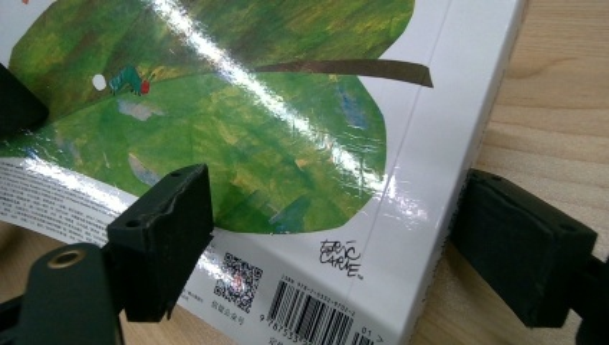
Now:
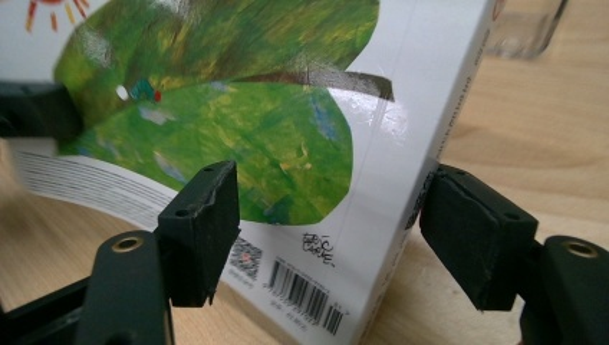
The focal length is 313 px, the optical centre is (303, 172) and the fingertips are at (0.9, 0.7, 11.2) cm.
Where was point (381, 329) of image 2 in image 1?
[429, 331]
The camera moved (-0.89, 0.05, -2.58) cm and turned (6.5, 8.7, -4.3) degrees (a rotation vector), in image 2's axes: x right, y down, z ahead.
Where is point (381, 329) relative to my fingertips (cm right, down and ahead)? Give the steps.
Match in image 1: (429, 331)
Lens distortion: small
Without the rotation = (429, 331) rotated by (-6.5, -8.7, 4.3) degrees = (369, 377)
Disparity in y = 377 - 329 = 48 px
Pixels from centre = 377 - 172 = 205 px
Depth = (focal length * move down - pixels from centre * move ahead) / disparity = (313 * 0.05 - 205 * (-2.58)) / 48 = (15.65 - (-528.9)) / 48 = 544.55 / 48 = 11.3 cm
Right of the camera = (x - centre x) * depth / focal length = (381 - 303) * 11.3 / 313 = 2.8 cm
Down from the camera = (y - centre y) * depth / focal length = (329 - 172) * 11.3 / 313 = 5.7 cm
From the fingertips = (right, down, depth) - fingertips = (2.8, 5.7, 11.3) - (0.9, 0.7, 11.2) = (1.9, 5.0, 0.1) cm
Between the fingers? no
